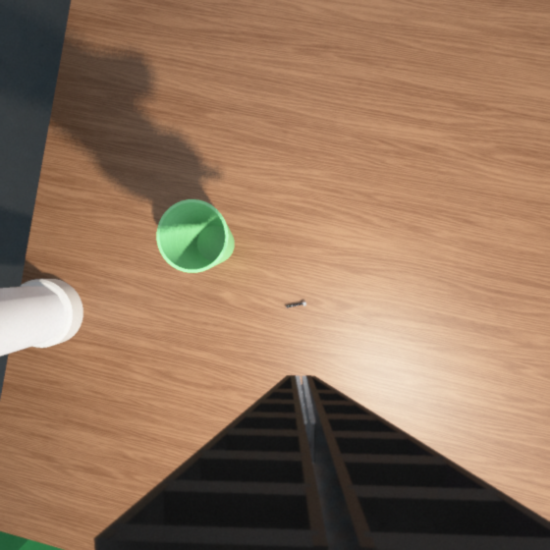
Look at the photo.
So how far away from us is the cup at <193, 237> in this picture? Tell me briefly. Answer: About 32 centimeters.
Are the camera and the bolt at <303, 302> more than 14 centimeters apart? Yes or no? Answer: yes
dist the bolt at <303, 302> to the cup at <193, 237>? Answer in a sentence. Answer: It comes to 16 centimeters.
